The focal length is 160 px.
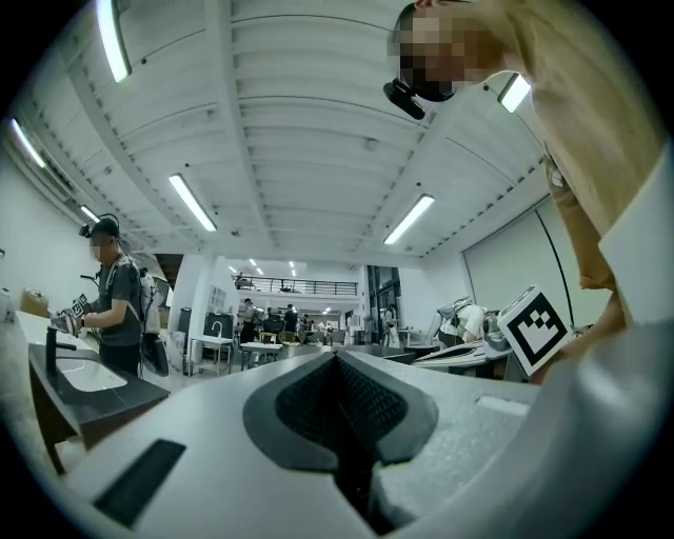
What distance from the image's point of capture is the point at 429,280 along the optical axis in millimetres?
3834

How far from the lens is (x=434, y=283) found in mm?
3669

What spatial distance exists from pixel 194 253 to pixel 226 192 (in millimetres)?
2376

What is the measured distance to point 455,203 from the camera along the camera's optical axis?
2186mm

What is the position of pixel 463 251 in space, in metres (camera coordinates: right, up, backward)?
(2.844, 0.408, -2.934)

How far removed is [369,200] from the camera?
2298 mm

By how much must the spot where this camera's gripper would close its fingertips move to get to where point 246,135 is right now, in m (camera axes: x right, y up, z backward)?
(-0.960, 1.506, -1.162)

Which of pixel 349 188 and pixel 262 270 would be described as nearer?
pixel 349 188

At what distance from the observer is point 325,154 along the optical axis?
5.218 feet

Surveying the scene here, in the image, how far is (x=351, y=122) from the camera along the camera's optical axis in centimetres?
124.0

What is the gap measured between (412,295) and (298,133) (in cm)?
464.2

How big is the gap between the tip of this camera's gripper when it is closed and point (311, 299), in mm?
4350

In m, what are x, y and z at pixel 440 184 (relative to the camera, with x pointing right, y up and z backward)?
(1.519, 1.224, -1.878)

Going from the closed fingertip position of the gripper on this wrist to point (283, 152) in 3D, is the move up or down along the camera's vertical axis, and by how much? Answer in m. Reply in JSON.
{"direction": "up", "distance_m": 1.407}

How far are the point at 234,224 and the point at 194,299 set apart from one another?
74.58 inches

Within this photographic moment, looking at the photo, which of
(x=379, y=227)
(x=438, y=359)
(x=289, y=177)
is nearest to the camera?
(x=438, y=359)

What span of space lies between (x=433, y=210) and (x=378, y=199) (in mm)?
1036

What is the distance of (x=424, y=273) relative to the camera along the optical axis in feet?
13.04

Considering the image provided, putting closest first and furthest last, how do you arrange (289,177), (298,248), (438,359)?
(438,359), (289,177), (298,248)

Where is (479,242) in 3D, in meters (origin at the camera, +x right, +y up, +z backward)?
(2.978, 0.555, -2.581)

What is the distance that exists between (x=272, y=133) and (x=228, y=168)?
812 mm

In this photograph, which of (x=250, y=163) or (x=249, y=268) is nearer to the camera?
(x=250, y=163)

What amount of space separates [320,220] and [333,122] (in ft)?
5.42

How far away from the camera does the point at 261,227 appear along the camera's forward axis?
2561 mm

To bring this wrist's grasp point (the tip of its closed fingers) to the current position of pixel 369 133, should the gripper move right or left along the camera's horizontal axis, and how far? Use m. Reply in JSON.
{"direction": "right", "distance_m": 0.346}

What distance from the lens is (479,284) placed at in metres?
2.64
